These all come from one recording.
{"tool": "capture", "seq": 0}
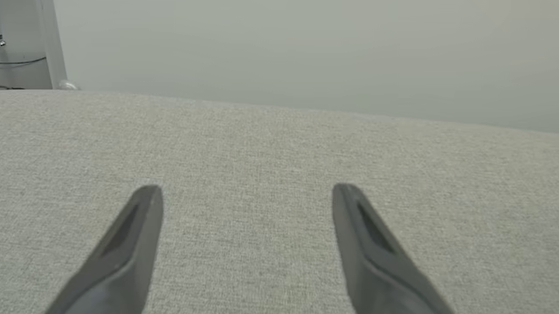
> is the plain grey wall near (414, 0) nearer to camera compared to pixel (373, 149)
No.
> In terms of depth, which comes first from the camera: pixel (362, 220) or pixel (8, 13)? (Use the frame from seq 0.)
pixel (362, 220)
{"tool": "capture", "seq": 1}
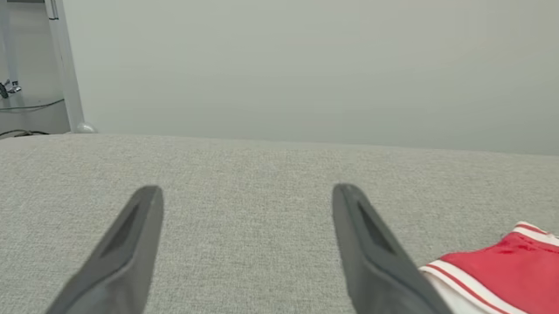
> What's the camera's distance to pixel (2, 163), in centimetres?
38.3
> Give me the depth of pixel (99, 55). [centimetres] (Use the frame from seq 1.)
65.1
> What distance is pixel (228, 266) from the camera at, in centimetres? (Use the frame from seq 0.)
22.7
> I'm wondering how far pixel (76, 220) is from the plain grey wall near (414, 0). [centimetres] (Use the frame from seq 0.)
50.4
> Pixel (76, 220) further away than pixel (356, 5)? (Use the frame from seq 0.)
No.
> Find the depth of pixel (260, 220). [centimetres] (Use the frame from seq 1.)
31.7
